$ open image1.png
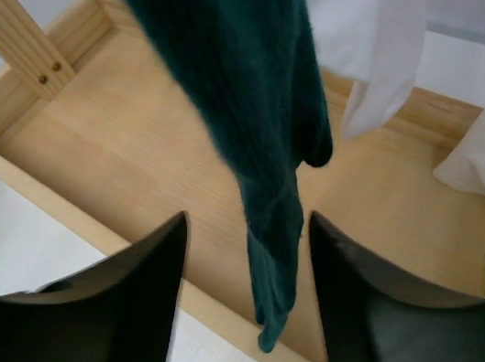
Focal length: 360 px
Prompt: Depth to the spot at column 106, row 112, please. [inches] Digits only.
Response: 15.5

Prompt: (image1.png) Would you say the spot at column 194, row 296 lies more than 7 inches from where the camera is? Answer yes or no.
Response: Yes

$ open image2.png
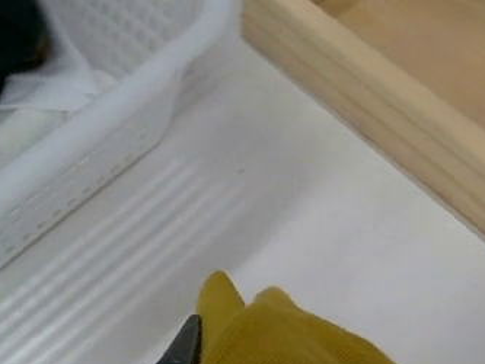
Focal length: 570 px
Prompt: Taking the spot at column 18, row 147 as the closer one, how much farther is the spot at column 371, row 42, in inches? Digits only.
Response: 2.7

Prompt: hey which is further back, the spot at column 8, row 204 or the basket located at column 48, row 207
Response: basket located at column 48, row 207

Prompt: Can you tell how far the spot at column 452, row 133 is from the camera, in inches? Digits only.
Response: 12.1

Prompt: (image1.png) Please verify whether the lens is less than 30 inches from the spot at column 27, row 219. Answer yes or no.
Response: Yes

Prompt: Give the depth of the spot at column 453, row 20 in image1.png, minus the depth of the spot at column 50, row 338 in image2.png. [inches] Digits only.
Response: 3.5

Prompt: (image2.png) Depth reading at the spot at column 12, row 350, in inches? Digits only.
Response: 11.3

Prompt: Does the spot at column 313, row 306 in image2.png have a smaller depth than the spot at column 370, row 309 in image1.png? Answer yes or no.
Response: No

